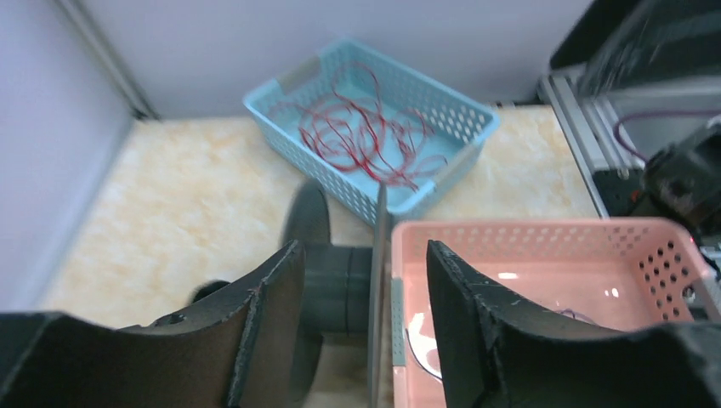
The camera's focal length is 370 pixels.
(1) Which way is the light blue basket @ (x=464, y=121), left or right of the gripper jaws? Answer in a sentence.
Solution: Aligning the TCP with the light blue basket requires a shift to the right.
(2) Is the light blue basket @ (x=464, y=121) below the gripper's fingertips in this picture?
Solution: No.
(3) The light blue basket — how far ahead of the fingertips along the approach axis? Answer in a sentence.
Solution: Ignoring sideways offset, the light blue basket is ahead of the fingertips along the gripper's pointing direction by 34.0 centimetres.
